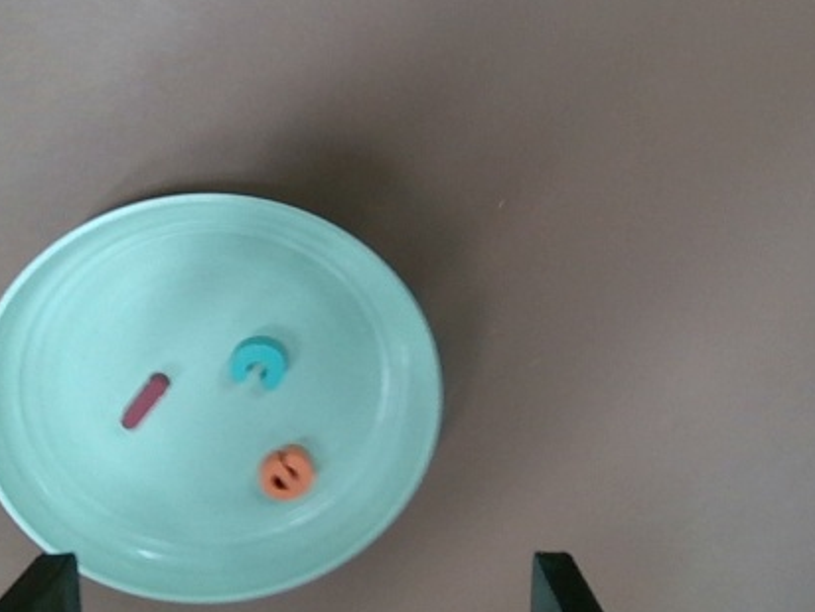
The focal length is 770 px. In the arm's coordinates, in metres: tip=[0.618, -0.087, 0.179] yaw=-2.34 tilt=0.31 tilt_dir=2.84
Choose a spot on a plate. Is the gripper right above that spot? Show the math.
Plate: pixel (34, 328)
Going straight down, the gripper lands at: (272, 275)
Error right in the picture ≈ -0.100 m
Error up in the picture ≈ -0.015 m
Picture right, in the arm's axes = (cos(yaw), sin(yaw)) = (cos(-2.34), sin(-2.34)) = (-0.696, -0.718)
Picture up, in the arm's axes = (-sin(yaw), cos(yaw)) = (0.718, -0.696)
Move = error right × picture right + error up × picture up = -0.100 × (-0.696, -0.718) + (-0.015) × (0.718, -0.696) = (0.059, 0.082) m
Goal = tip + move = (0.618, -0.087) + (0.059, 0.082) = (0.677, -0.005) m
Length of the move = √(0.059² + 0.082²) = 0.101 m
Lined up (within 0.02 m)? 0.101 ≥ 0.02, so no
